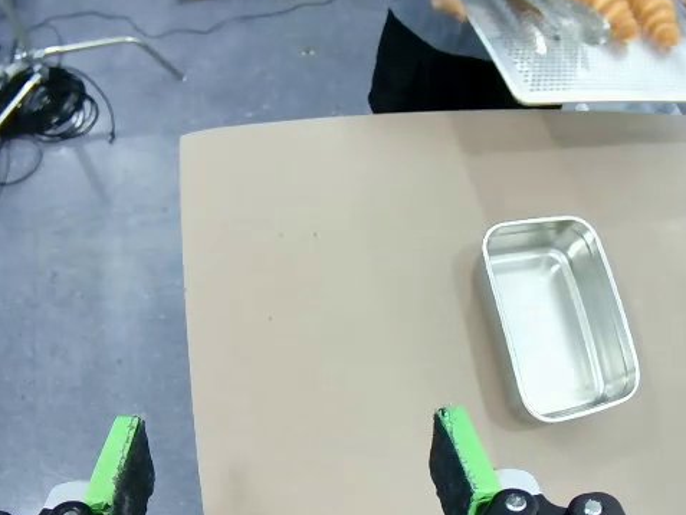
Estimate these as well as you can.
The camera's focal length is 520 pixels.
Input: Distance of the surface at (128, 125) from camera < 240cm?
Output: Yes
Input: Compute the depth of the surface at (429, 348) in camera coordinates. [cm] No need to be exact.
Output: 47cm
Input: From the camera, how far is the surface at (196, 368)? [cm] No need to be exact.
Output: 44cm
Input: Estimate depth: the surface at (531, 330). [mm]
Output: 484mm
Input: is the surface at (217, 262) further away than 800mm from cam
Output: No
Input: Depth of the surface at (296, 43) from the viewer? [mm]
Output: 1842mm
